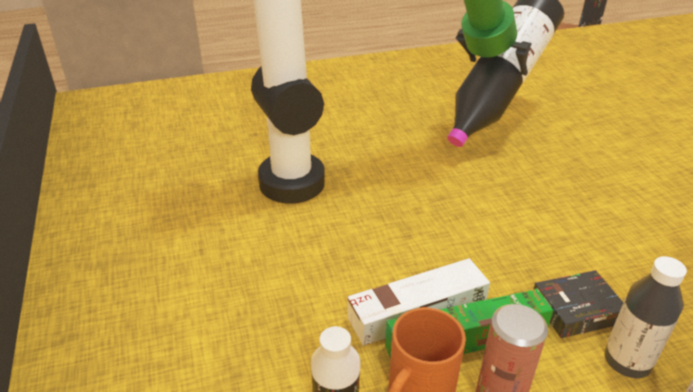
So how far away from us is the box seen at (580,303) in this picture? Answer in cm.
74.7 cm
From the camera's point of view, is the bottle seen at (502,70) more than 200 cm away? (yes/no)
no
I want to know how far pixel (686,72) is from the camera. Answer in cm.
132.7 cm
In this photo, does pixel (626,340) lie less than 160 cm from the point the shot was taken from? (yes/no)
yes
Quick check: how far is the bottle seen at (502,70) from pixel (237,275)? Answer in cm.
55.0 cm
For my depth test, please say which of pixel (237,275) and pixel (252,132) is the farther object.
pixel (252,132)
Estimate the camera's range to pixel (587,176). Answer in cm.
100.9 cm
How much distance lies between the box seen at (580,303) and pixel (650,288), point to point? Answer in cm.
12.4 cm
